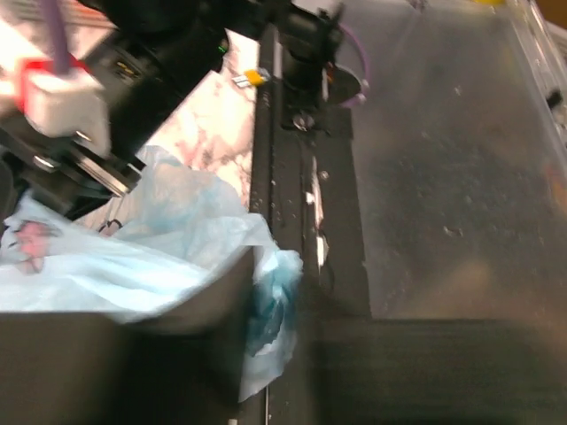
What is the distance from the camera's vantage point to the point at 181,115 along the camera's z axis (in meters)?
0.515

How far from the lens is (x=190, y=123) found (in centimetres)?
51.1

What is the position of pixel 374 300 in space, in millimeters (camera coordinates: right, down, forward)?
(109, 104, 428)

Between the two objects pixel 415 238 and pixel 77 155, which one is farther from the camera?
pixel 415 238

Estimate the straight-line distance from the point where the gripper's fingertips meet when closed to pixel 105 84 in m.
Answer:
0.131

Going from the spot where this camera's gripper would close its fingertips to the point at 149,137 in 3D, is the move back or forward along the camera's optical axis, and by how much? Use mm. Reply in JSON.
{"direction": "forward", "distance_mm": 61}

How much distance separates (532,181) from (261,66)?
0.481m

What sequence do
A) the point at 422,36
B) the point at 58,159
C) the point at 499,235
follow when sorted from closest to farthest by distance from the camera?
the point at 58,159 → the point at 499,235 → the point at 422,36

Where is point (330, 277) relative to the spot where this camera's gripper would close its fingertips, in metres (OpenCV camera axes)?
(0.063, 0.057, 0.286)

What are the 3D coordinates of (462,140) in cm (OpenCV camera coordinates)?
(29.3, -12.7, 57.1)

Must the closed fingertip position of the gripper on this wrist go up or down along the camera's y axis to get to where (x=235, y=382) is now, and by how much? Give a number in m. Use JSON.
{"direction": "down", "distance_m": 0.020}

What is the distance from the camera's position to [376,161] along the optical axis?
526 mm

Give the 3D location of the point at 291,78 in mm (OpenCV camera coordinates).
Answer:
(8, -218, 545)

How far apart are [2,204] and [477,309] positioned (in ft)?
1.615

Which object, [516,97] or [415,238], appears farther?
[516,97]

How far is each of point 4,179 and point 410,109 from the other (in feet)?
1.856

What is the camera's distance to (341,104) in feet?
1.861

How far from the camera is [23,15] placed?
0.552 metres

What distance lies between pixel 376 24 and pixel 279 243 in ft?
1.677

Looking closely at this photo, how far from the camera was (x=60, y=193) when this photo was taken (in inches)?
6.41

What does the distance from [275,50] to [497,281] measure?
0.507 m

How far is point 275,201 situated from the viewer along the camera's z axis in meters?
0.475

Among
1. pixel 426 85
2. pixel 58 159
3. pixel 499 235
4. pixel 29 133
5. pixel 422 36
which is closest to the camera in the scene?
pixel 29 133

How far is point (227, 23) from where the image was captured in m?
0.229

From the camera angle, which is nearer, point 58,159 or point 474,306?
point 58,159

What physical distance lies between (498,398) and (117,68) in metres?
0.213

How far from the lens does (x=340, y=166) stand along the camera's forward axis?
1.681ft
